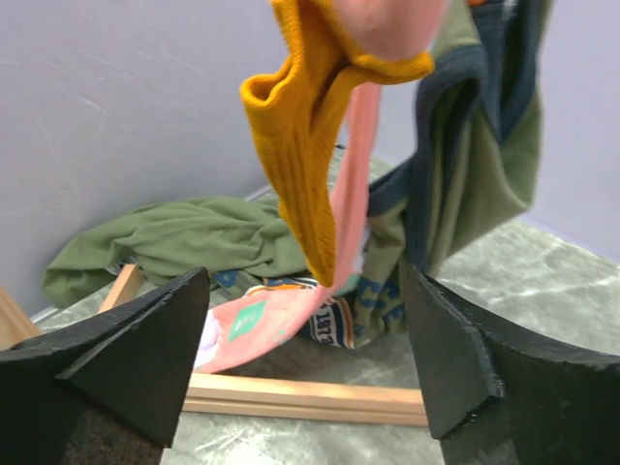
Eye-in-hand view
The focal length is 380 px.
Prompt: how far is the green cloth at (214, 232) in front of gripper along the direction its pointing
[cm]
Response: 17.0 cm or so.

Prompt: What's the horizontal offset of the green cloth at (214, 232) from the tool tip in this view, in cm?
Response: It comes to 10.3 cm left.

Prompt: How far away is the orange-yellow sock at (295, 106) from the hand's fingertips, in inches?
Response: Roughly 2.6 in.

